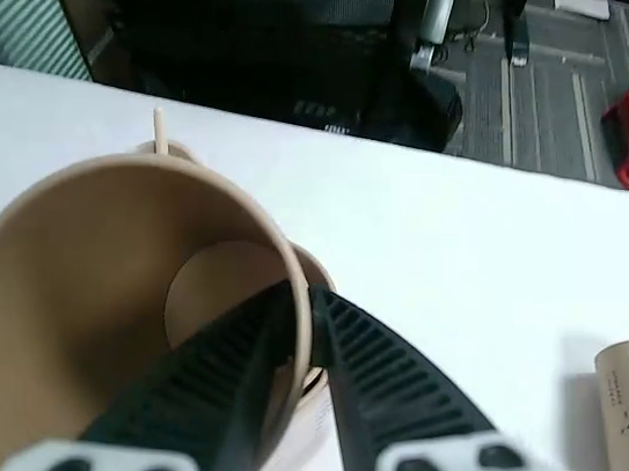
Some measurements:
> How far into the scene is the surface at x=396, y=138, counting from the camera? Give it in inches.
It's 33in away.
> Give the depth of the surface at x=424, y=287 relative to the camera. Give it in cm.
40cm or so.
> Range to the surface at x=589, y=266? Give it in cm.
Depth: 41cm.
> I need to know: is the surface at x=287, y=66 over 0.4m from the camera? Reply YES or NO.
YES
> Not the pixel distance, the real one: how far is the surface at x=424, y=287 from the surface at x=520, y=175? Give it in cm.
Somewhere around 16cm.
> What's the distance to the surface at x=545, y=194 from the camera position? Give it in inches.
I'd estimate 18in.
